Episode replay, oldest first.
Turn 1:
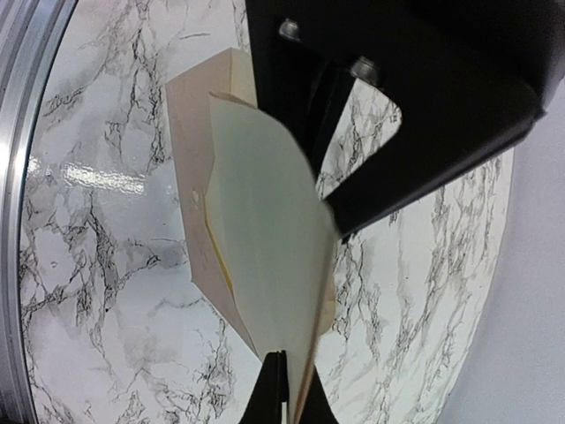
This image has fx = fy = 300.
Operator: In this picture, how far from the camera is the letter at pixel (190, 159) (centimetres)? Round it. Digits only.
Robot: 24
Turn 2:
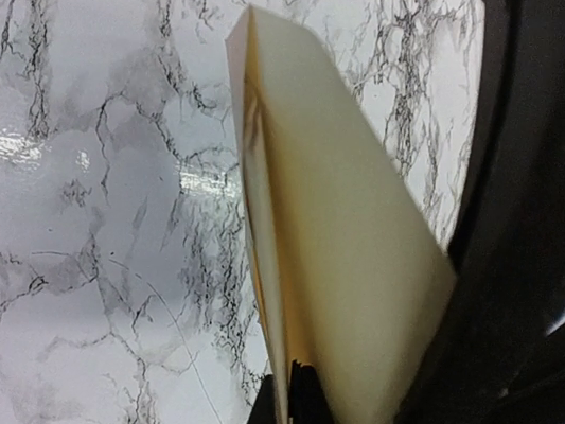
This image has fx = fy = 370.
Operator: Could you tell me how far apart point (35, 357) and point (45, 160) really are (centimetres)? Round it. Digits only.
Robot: 13
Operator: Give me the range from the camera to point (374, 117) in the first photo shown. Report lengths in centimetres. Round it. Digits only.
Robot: 32
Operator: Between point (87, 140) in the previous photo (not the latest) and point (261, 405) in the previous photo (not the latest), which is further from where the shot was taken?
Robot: point (87, 140) in the previous photo (not the latest)
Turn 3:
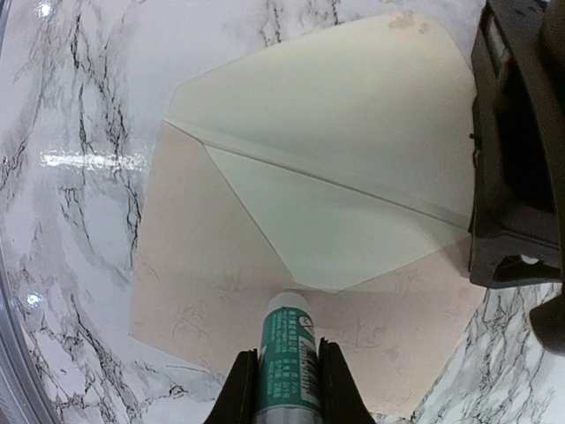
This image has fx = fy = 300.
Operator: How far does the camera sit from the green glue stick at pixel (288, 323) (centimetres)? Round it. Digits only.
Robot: 10
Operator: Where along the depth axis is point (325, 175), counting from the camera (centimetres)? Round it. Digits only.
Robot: 11
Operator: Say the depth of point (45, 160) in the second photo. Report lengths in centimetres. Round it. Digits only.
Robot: 17
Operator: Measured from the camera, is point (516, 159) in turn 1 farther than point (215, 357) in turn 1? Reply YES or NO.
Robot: YES
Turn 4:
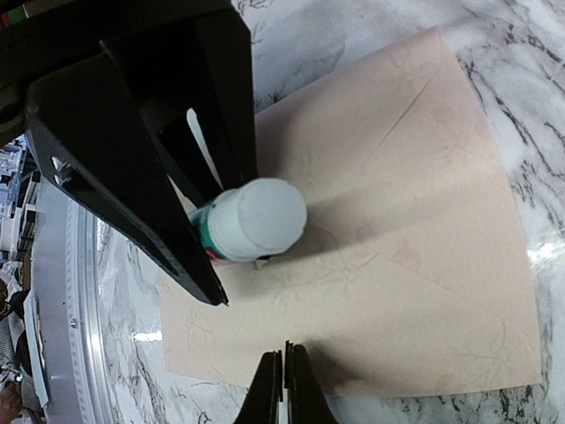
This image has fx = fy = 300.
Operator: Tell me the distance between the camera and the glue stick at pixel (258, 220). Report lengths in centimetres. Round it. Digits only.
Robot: 7
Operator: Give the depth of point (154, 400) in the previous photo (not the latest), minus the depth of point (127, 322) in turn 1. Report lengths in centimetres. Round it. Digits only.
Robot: -10
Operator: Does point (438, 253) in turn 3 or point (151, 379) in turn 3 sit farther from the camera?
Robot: point (151, 379) in turn 3
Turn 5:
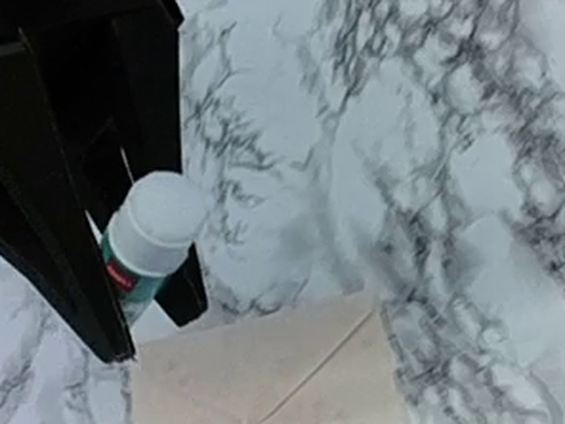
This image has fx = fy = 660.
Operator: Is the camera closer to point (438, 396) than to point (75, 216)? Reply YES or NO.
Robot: NO
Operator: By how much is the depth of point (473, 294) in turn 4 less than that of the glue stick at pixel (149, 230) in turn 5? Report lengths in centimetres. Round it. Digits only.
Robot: 8
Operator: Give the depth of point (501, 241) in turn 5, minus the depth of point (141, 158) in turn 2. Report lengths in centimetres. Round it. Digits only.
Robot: 16
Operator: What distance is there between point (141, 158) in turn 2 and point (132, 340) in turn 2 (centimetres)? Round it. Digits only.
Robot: 12
